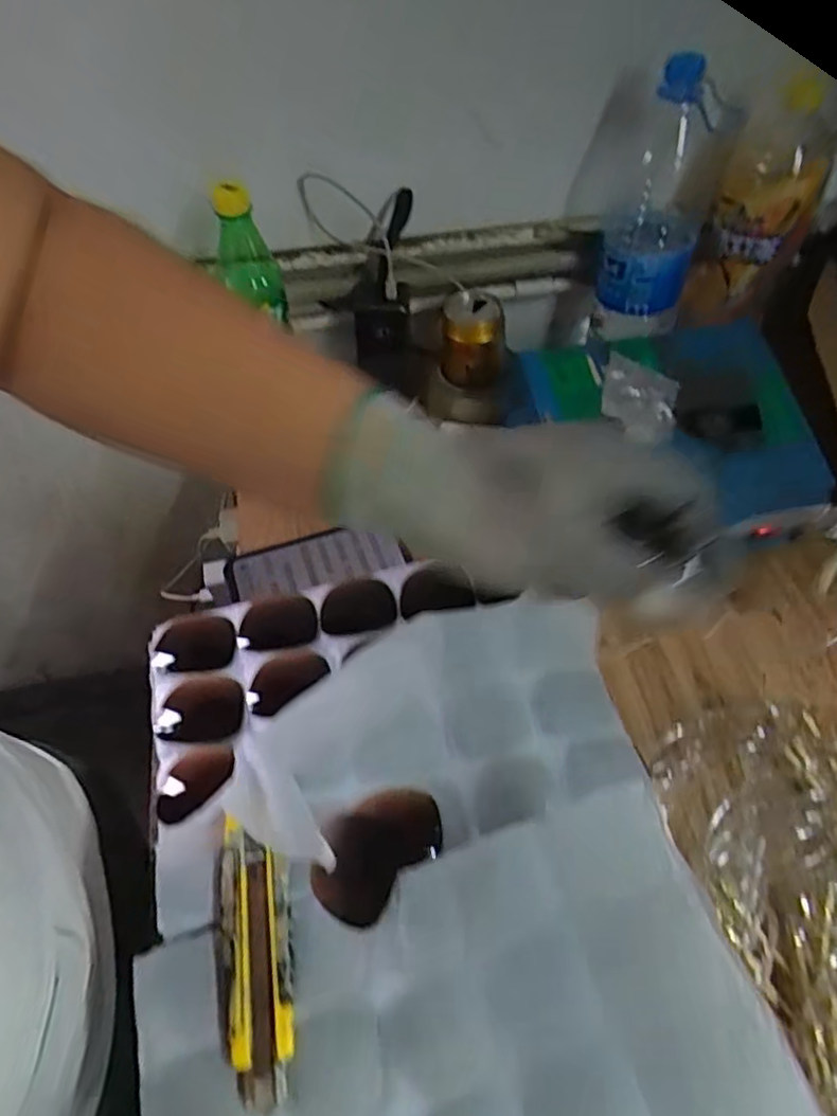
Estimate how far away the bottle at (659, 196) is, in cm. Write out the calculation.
Opposite edges: (693, 51), (620, 339)
Actual span ≈ 28.7 cm
Span in the image = √((693 - 620)² + (339 - 51)²) = 297 px
Focal length ≈ 650 px
Depth = focal length · actual span / span in the image = 650 · 28.7 / 297 = 62.8 cm
